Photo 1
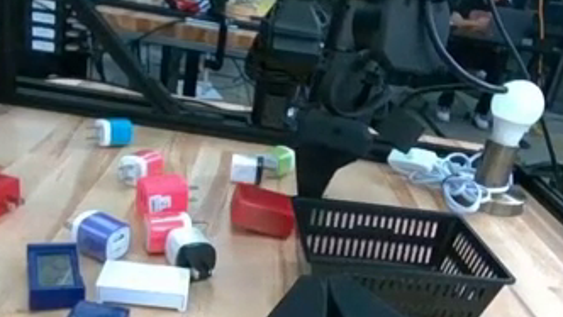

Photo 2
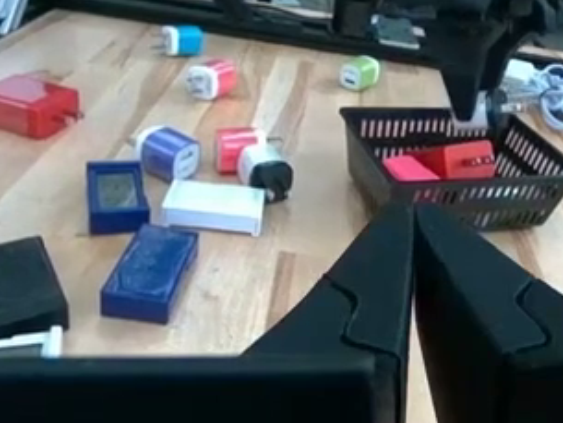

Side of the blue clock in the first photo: left.
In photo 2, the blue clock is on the left.
